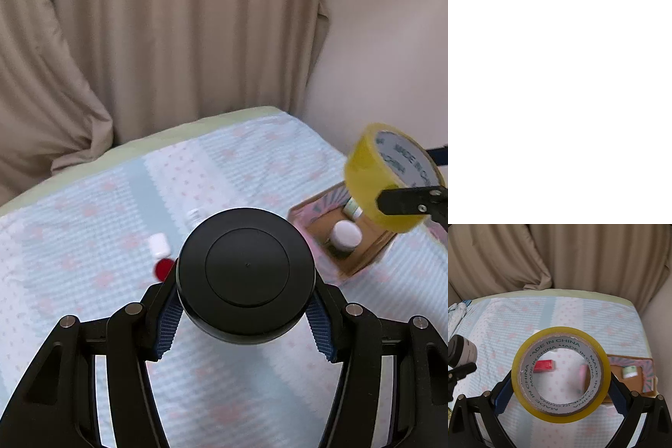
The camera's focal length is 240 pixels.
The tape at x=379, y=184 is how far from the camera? 14 centimetres.
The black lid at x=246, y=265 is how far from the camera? 8 centimetres.
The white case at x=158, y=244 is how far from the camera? 49 centimetres.
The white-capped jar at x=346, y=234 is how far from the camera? 45 centimetres.
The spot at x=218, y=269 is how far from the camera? 8 centimetres.
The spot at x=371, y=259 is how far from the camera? 38 centimetres.
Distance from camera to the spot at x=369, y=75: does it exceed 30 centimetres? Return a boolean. True
